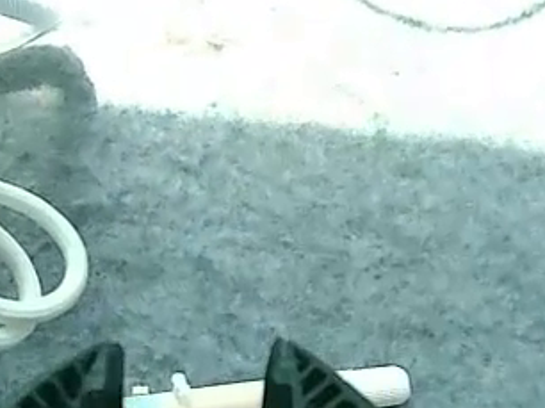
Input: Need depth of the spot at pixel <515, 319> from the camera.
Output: Roughly 24.7 centimetres from the viewpoint.
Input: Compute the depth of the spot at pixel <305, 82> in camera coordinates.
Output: Looks like 29.1 centimetres.
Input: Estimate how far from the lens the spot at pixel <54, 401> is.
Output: Maybe 11.0 centimetres.
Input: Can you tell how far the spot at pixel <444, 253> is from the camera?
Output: It's about 25.8 centimetres away.
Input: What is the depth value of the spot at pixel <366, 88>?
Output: That's 28.8 centimetres.
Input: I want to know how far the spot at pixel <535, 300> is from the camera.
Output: Estimated at 25.0 centimetres.
